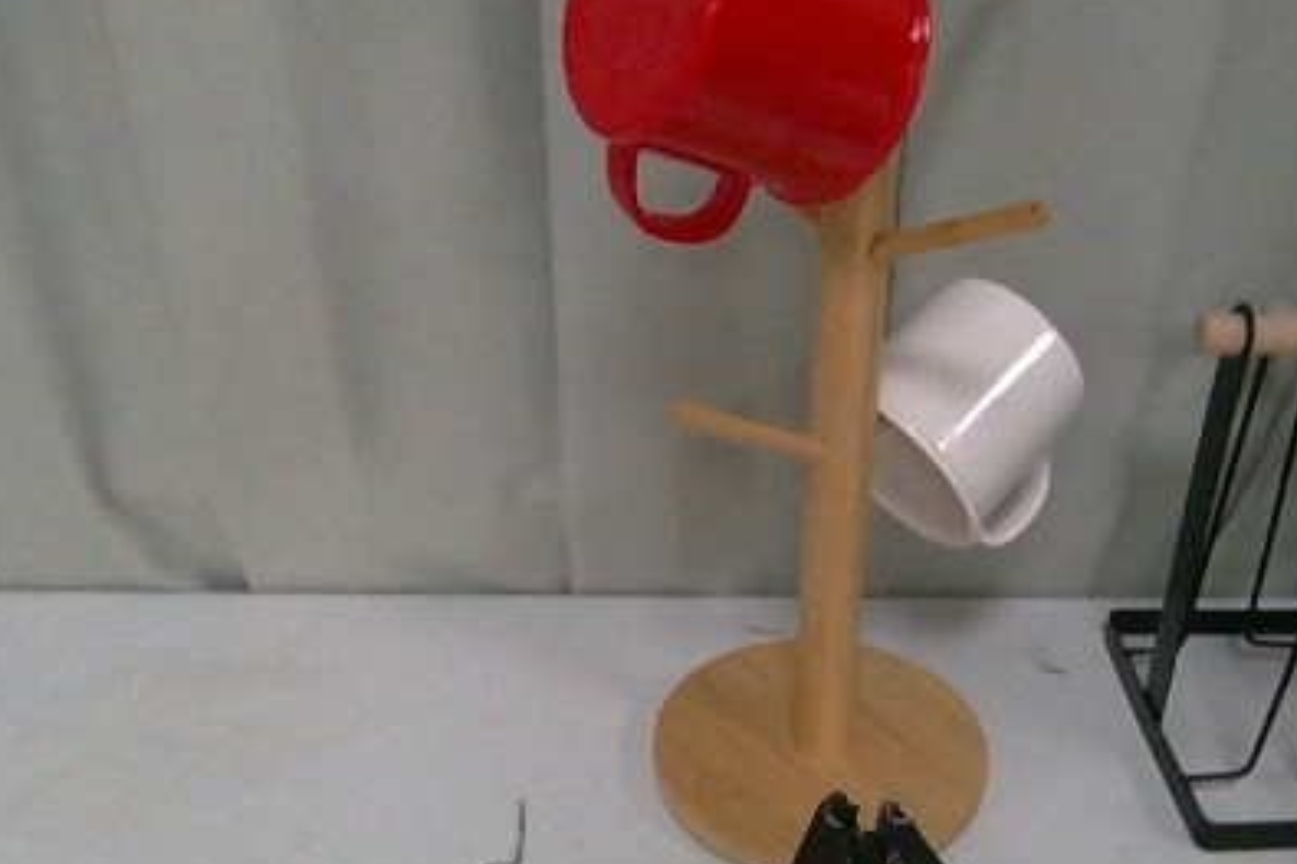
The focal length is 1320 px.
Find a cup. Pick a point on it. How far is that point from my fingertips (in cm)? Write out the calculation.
Where the fingertips would meet: at (830, 812), depth ≈ 10.2 cm
Cup: at (750, 37), depth ≈ 30.1 cm
Forward = object depth - fingertip depth = 30.1 - 10.2 = 19.9 cm
Right of the fingertips ≈ -0.1 cm
Down from the fingertips ≈ -13.6 cm
Distance = sqrt(forward^2 + right^2 + down^2) = sqrt(19.9^2 + (-0.1)^2 + (-13.6)^2) = 24.1 cm
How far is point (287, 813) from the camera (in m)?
0.477
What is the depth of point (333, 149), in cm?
44.6
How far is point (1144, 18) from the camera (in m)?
0.424
